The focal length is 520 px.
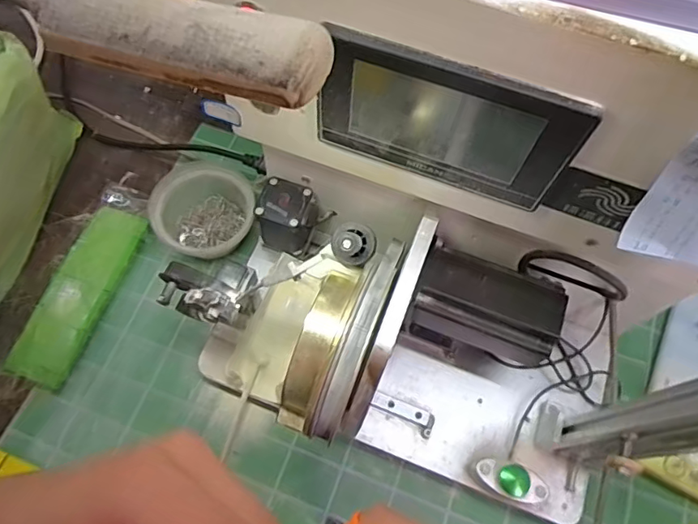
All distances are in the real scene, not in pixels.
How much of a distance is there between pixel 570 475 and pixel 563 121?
0.33 m

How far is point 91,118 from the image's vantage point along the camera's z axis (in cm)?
59.4

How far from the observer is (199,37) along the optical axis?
146 millimetres

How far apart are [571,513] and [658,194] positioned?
297 mm

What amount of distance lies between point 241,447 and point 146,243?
0.739 feet

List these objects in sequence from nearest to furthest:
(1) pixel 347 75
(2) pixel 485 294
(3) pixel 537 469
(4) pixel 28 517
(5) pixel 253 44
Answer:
(5) pixel 253 44 → (4) pixel 28 517 → (1) pixel 347 75 → (2) pixel 485 294 → (3) pixel 537 469

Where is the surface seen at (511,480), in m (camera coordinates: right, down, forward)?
(0.128, 0.172, 0.418)

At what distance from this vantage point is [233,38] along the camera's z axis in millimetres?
145

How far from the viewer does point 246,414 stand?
467mm

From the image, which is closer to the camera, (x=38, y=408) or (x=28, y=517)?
(x=28, y=517)

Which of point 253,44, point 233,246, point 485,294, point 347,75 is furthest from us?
point 233,246

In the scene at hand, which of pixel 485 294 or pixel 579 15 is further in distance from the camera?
pixel 485 294

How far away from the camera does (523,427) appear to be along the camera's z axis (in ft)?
1.51

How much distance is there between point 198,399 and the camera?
1.558ft

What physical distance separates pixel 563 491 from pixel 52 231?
1.766 ft

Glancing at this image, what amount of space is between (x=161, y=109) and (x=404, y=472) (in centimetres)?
48.0

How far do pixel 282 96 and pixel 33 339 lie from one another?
44.9cm

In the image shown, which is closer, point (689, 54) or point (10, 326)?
point (689, 54)

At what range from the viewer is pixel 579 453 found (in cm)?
44.9

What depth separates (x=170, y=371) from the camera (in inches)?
19.14

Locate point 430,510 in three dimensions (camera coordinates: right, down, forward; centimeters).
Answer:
(6.9, 21.2, 45.0)

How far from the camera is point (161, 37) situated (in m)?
0.15

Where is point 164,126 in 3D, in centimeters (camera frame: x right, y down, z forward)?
(-21.6, -15.8, 60.4)
